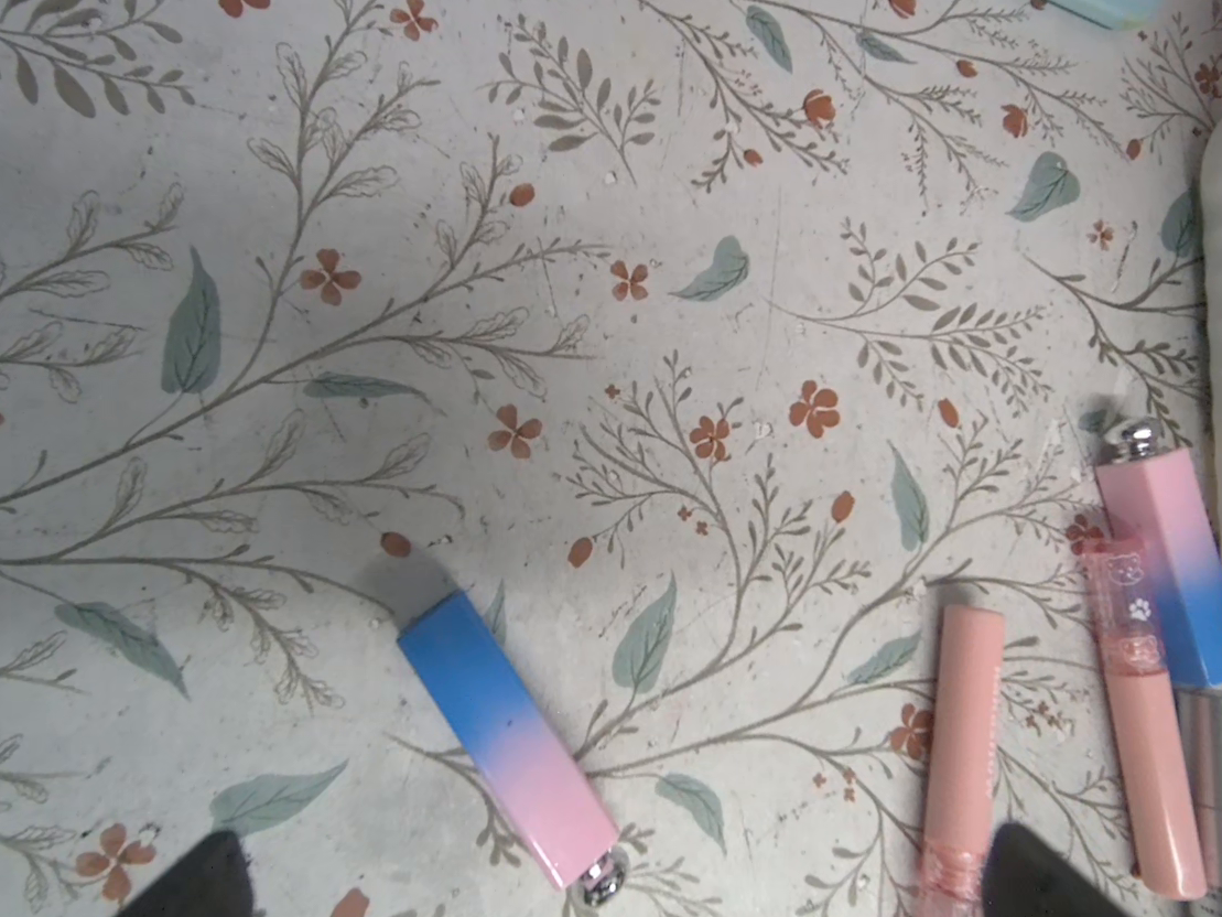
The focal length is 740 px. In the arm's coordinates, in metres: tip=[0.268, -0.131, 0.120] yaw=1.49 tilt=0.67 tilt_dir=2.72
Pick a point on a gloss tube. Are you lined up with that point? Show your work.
Gloss tube: at (555, 815)
Spot straight below the gripper: (517, 731)
Offset right in the picture ≈ 0.010 m
Offset up in the picture ≈ -0.018 m
Picture right, in the arm's axes = (cos(yaw), sin(yaw)) = (cos(1.49), sin(1.49)) = (0.081, 0.997)
Picture up, in the arm's axes = (-sin(yaw), cos(yaw)) = (-0.997, 0.081)
Move = offset right × picture right + offset up × picture up = 0.010 × (0.081, 0.997) + (-0.018) × (-0.997, 0.081) = (0.019, 0.009) m
Target = tip + move = (0.268, -0.131) + (0.019, 0.009) = (0.287, -0.122) m
Length of the move = √(0.019² + 0.009²) = 0.021 m
Lined up (within 0.02 m)? 0.021 ≥ 0.02, so no
